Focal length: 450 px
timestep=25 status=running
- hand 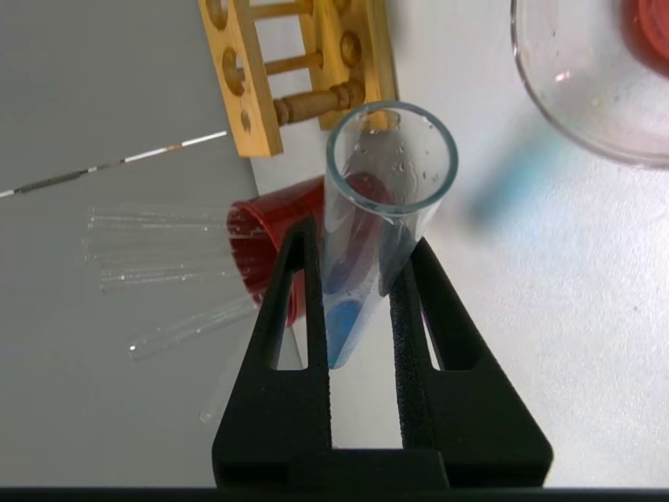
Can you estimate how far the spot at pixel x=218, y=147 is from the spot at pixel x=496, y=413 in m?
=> 0.402 metres.
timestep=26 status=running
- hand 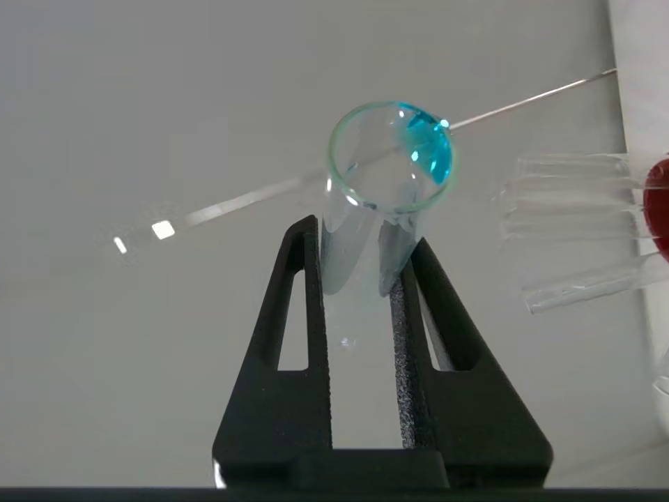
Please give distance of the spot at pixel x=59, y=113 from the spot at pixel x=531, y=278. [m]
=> 0.456 metres.
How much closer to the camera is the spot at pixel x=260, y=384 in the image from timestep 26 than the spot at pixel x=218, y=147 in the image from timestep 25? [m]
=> 0.351 metres.
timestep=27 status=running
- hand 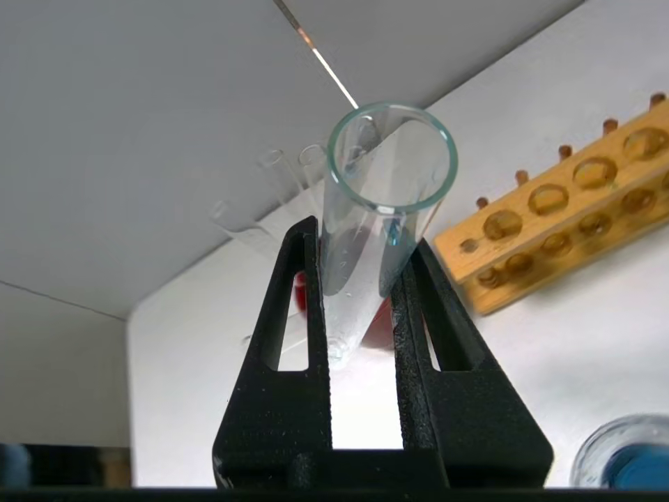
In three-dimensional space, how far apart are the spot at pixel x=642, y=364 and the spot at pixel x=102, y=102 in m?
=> 0.438 metres.
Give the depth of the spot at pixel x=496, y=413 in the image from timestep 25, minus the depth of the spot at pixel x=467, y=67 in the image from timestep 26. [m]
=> -0.313 metres.
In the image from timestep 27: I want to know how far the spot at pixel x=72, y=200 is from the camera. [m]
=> 0.422 metres.
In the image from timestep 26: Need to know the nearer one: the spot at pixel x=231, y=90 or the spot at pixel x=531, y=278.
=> The spot at pixel x=231, y=90.
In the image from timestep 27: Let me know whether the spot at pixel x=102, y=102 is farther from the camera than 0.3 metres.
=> Yes.
